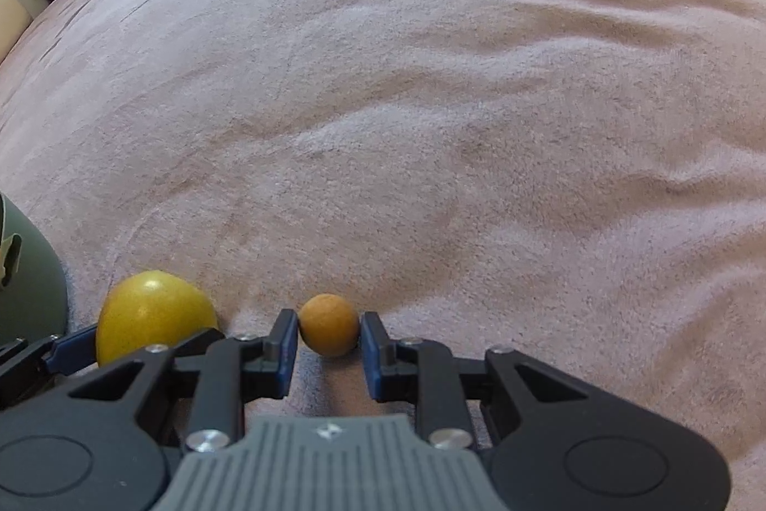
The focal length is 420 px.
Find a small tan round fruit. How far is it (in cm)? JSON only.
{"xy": [328, 331], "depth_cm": 13.6}
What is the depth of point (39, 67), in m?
0.69
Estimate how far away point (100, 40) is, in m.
0.54
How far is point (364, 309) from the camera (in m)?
0.17
